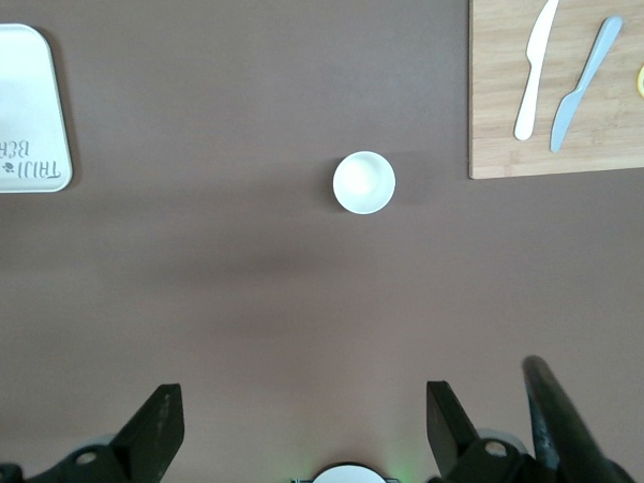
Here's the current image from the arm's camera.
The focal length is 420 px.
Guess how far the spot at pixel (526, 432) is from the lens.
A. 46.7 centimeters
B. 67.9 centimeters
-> B
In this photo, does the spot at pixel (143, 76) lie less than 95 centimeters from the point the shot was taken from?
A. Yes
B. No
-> A
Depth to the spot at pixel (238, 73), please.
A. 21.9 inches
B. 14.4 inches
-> A
